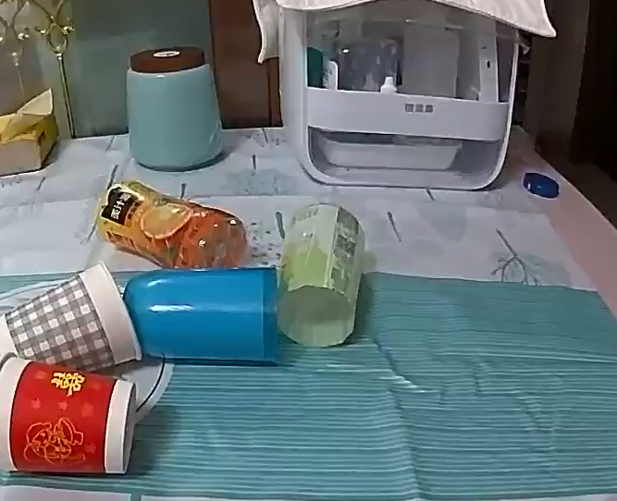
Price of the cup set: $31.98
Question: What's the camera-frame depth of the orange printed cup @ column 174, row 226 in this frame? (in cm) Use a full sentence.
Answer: The estimated depth of the orange printed cup @ column 174, row 226 from the camera is 43.6 centimetres.

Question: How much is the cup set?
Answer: $31.98

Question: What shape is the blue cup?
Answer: It is roughly cylindrical, tapering slightly toward one end.

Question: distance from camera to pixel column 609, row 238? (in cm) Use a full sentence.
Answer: The camera's distance to pixel column 609, row 238 comes out to 62.0 centimetres.

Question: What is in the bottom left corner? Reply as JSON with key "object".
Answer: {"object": "red and white cup"}

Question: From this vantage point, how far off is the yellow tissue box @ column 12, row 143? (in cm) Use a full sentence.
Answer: From the lens, the yellow tissue box @ column 12, row 143 is about 63.9 centimetres away.

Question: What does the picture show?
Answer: Several cups and an orange drink bottle lie on their sides on a cloth-covered table, with a canister and a white storage case behind them.

